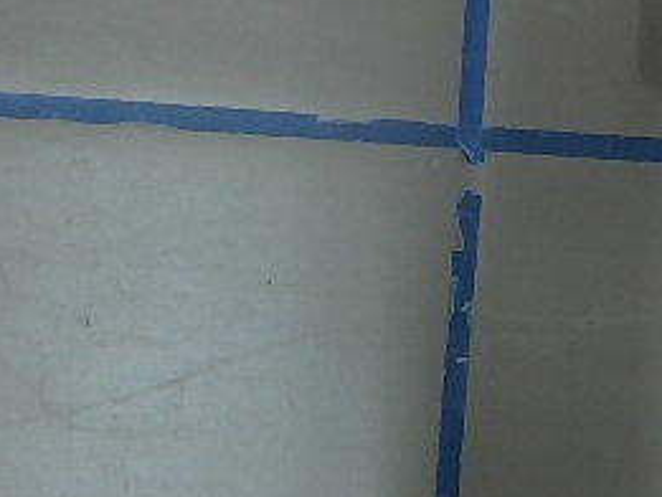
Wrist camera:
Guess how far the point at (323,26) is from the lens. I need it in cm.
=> 46.8 cm
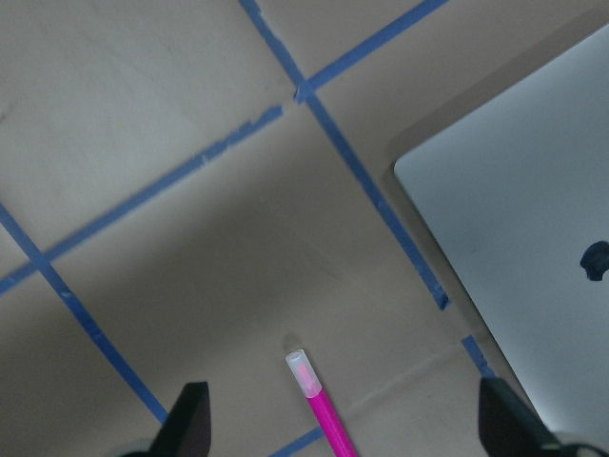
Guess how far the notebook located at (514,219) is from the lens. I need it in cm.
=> 32.2 cm
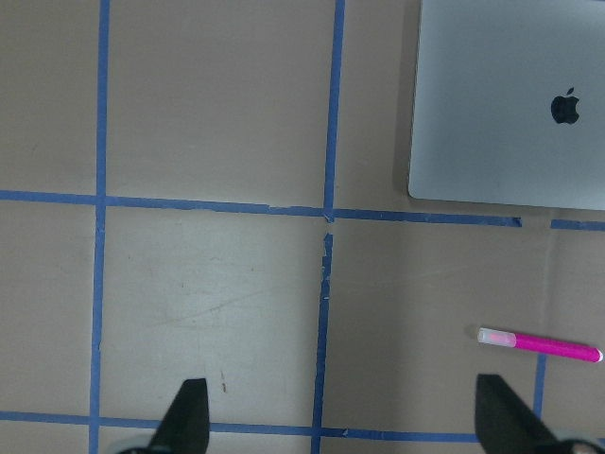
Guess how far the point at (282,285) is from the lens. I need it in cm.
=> 46.5 cm
